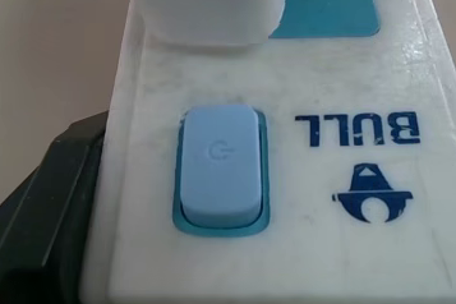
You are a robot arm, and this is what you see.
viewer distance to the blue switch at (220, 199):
68 millimeters
